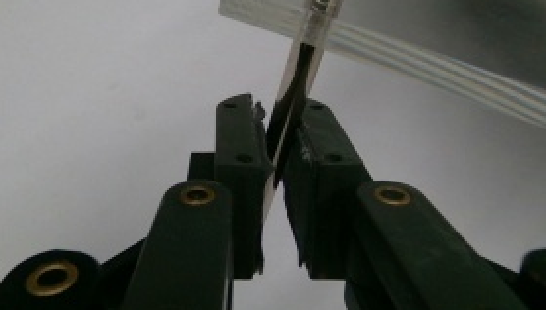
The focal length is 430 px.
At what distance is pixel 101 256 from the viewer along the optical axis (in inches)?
6.20

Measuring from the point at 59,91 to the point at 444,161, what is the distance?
18.2 cm

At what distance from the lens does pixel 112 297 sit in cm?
6.3

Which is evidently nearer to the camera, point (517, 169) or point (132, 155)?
point (132, 155)

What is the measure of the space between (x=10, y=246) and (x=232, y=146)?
0.12 metres

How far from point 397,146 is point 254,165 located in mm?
142

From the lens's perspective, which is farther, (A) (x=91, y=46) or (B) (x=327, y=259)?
(A) (x=91, y=46)

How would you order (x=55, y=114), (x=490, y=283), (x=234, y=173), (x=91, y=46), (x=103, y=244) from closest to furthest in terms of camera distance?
1. (x=490, y=283)
2. (x=234, y=173)
3. (x=103, y=244)
4. (x=55, y=114)
5. (x=91, y=46)

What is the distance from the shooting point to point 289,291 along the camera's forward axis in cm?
16.5

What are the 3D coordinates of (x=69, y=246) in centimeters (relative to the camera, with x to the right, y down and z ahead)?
(-7.7, 3.4, 15.7)

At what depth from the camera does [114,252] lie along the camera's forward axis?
159 mm

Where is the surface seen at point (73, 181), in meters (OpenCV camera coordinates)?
(-0.081, 0.011, 0.169)

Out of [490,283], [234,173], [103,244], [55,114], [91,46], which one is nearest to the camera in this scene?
[490,283]

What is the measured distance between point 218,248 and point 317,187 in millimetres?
27

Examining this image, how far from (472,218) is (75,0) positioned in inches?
8.74

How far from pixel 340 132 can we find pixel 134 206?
0.347 ft

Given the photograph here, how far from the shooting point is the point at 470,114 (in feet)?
0.74

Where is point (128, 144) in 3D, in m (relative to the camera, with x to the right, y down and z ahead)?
(-0.063, -0.005, 0.181)

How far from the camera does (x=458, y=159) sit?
0.688 ft

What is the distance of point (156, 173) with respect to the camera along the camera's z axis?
177 mm

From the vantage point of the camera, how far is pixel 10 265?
0.491 ft

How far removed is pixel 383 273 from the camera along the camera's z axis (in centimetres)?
6.6

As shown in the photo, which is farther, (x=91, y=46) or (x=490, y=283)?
(x=91, y=46)
